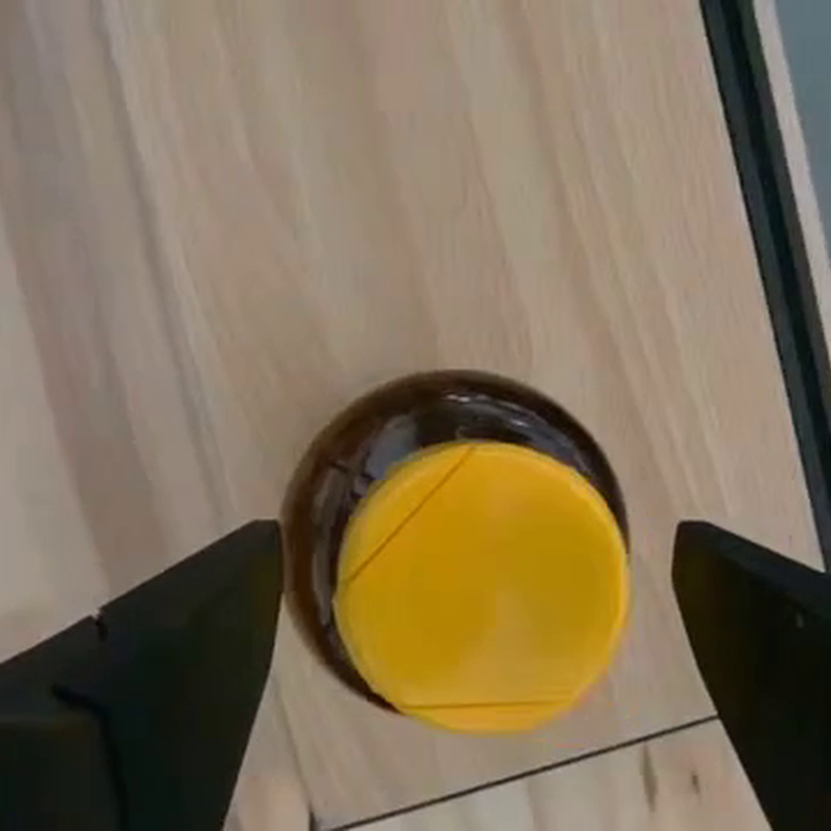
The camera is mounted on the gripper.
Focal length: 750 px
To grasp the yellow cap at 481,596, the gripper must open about 4.8 centimetres.
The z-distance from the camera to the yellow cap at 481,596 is 12.2 centimetres.
